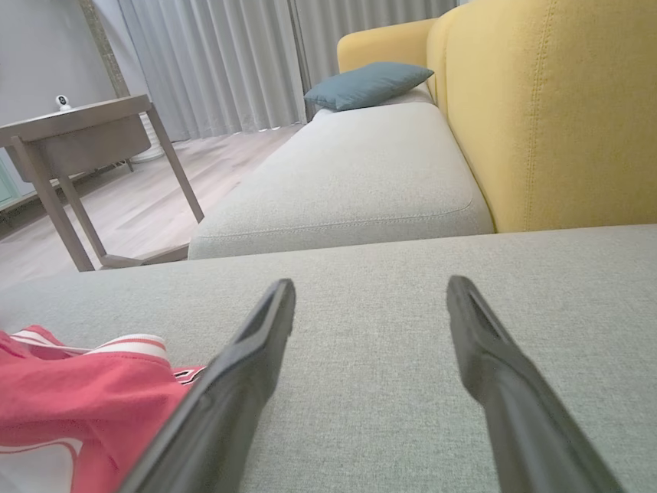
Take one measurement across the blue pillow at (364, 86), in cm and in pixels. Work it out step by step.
True size ≈ 52.5 cm
Edges: (315, 103), (424, 67)
Size in pixels = √((424 - 315)² + (103 - 67)²) = 115 px
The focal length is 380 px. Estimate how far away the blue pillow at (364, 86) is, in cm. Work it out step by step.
Depth = focal length · true size / size in pixels = 380 · 52.5 / 115 = 173.5 cm
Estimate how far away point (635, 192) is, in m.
0.499
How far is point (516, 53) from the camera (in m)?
0.492
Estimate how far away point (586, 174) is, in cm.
49.7
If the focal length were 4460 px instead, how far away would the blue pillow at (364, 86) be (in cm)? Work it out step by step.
Depth = focal length · true size / size in pixels = 4460 · 52.5 / 115 = 2036.1 cm
